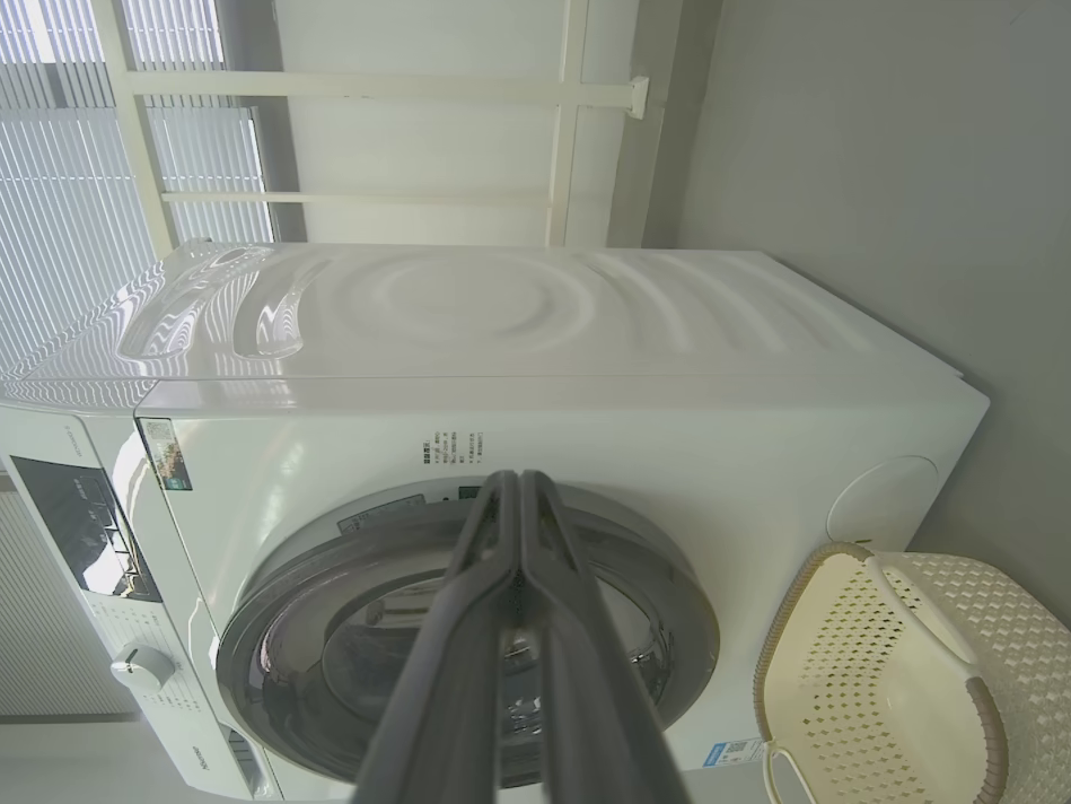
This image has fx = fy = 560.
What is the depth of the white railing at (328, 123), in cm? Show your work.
Real size ≈ 99.6 cm
Endpoints: (119, 123), (576, 123)
Size in pixels = 576 - 119 = 457 px
Distance from the camera = focal length · real size / size in pixels = 560 · 99.6 / 457 = 122.0 cm
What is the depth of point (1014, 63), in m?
0.47
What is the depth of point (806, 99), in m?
0.78
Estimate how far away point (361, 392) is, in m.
0.46
